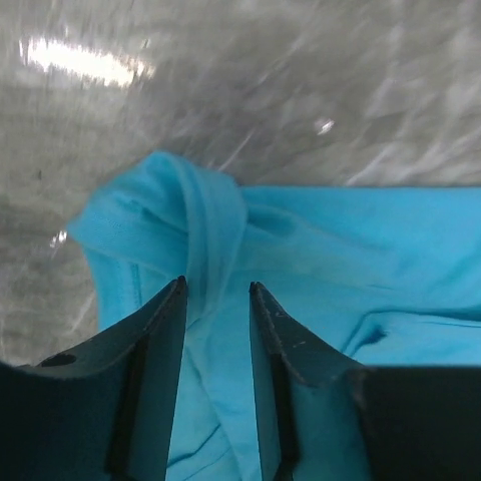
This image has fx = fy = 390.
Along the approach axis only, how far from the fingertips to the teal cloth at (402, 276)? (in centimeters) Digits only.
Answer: 3.7
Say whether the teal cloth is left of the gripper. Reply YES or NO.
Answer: NO
